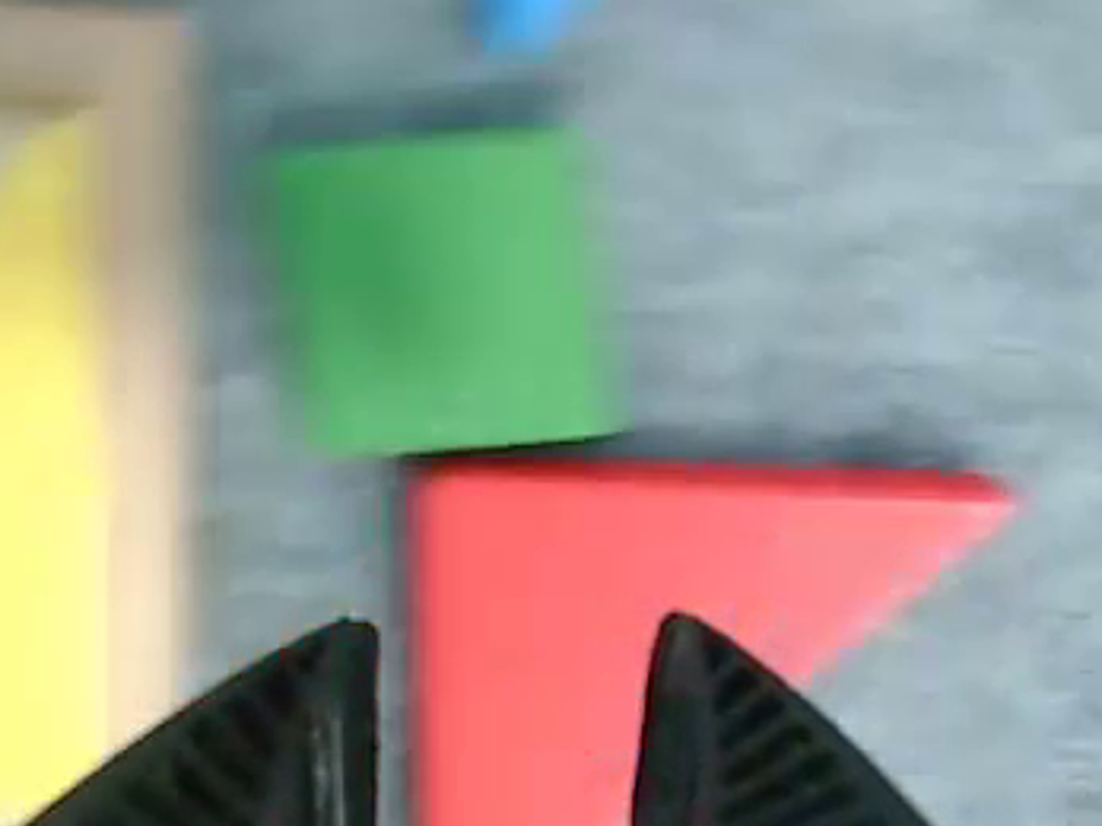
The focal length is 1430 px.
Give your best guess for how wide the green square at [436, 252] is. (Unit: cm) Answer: Probably around 3.4 centimeters.
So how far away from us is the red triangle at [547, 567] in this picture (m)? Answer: The camera is 0.167 meters from the red triangle at [547, 567].
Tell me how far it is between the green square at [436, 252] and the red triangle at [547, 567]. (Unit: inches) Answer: ~1.5 inches
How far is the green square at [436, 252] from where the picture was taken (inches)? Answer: The camera is 6.3 inches from the green square at [436, 252].
